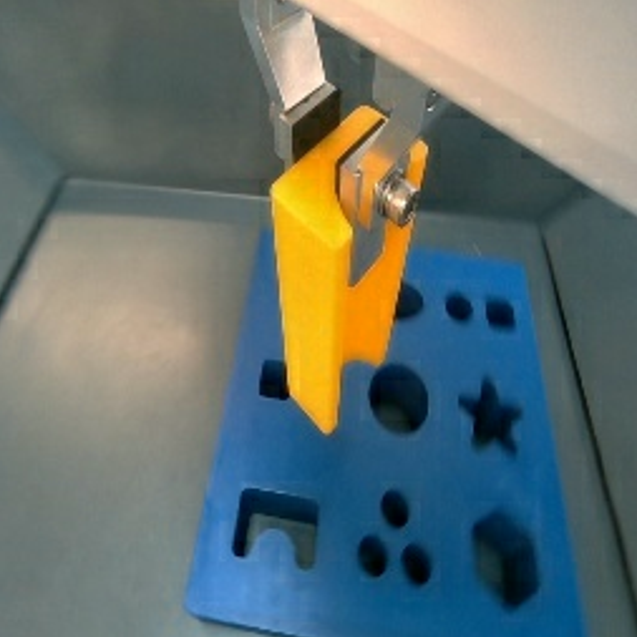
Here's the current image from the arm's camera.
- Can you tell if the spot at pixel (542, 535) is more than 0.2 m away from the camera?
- yes
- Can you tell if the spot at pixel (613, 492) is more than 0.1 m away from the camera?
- yes
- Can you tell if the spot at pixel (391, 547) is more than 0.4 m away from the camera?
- no
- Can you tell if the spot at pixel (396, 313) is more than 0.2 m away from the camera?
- yes
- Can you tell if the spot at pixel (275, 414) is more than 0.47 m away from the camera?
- no
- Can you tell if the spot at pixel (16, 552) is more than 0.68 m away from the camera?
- no
